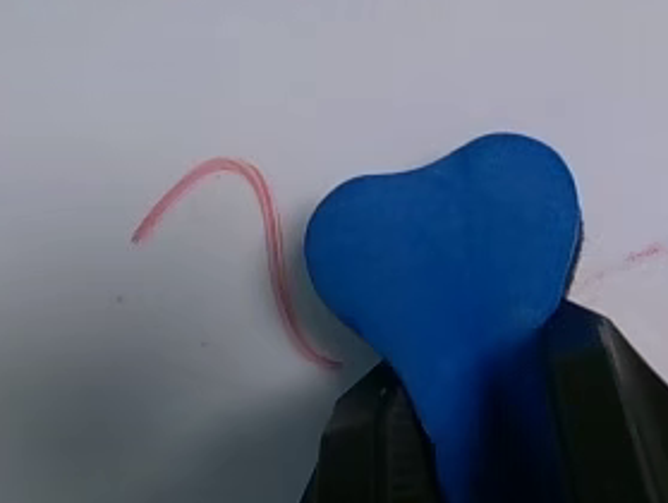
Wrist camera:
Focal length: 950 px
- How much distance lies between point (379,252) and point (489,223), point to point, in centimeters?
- 1.6cm
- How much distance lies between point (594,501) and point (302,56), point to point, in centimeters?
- 9.8cm
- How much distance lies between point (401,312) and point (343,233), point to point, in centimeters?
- 1.4cm
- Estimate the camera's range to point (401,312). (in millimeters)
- 127mm
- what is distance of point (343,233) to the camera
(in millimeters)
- 133mm
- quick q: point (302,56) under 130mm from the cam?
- nope
